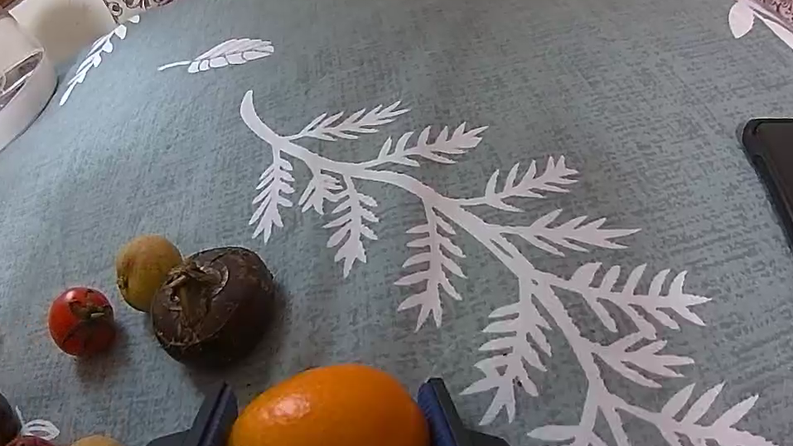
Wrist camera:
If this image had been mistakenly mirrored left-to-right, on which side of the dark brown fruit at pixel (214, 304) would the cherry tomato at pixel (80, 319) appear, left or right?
right

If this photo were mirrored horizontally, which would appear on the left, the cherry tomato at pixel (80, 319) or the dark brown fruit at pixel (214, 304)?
the dark brown fruit

